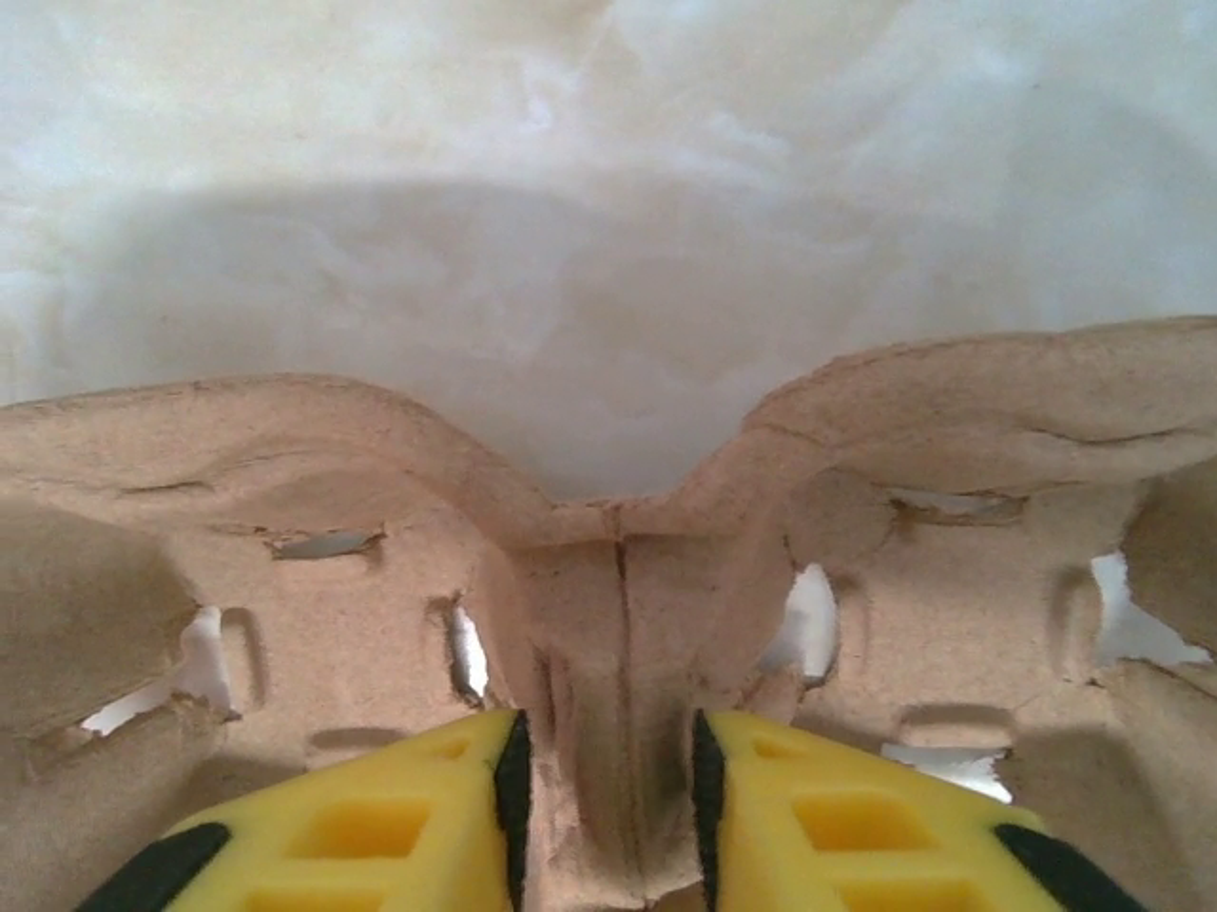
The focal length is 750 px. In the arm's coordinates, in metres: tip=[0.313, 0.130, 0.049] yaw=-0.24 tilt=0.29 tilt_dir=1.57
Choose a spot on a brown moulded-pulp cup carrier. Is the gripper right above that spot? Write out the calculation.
Brown moulded-pulp cup carrier: at (288, 477)
Going straight down, the gripper lands at: (614, 746)
Gap right in the picture ≈ -0.041 m
Gap up in the picture ≈ 0.033 m
Picture right, in the arm's axes = (cos(yaw), sin(yaw)) = (cos(-0.24), sin(-0.24)) = (0.971, -0.238)
Picture up, in the arm's axes = (-sin(yaw), cos(yaw)) = (0.238, 0.971)
Move = gap right × picture right + gap up × picture up = -0.041 × (0.971, -0.238) + 0.033 × (0.238, 0.971) = (-0.032, 0.042) m
Goal = tip + move = (0.313, 0.130) + (-0.032, 0.042) = (0.281, 0.172) m
Length of the move = √((-0.032)² + 0.042²) = 0.053 m
Lined up (within 0.02 m)? 0.053 ≥ 0.02, so no
